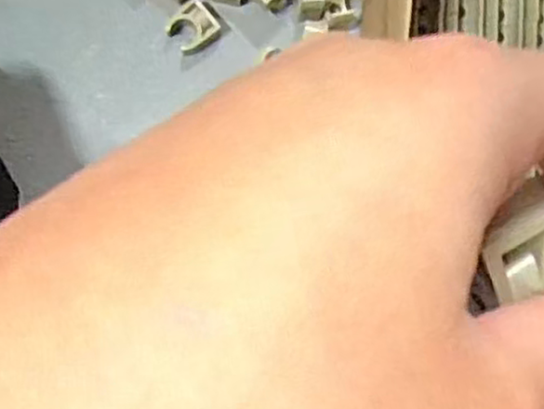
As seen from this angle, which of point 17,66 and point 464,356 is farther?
point 17,66

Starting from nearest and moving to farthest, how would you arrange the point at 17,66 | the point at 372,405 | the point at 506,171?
1. the point at 372,405
2. the point at 506,171
3. the point at 17,66

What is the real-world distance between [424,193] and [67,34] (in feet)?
1.419

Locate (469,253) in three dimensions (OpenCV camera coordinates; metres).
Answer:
(0.024, 0.006, 0.084)

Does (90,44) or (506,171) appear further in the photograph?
(90,44)

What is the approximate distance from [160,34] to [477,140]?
1.338ft

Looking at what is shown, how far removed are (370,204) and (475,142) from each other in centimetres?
1.9

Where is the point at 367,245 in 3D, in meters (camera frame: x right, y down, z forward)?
(0.010, 0.004, 0.073)

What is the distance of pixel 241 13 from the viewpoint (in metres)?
0.471

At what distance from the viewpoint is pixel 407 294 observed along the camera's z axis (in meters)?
0.074

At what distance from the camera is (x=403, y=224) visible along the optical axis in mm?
76

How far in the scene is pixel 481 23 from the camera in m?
0.451

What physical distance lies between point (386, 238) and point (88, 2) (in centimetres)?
43.8

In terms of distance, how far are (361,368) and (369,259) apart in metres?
0.011

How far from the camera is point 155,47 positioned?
0.466 m

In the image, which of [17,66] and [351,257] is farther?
[17,66]

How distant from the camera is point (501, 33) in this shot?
45.7 cm

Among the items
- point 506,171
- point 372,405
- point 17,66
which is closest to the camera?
point 372,405

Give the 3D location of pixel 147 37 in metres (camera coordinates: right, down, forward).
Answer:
(-0.085, -0.113, 0.466)

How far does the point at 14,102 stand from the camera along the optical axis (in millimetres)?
456

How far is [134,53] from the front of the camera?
1.529 ft

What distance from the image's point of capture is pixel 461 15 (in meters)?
0.458
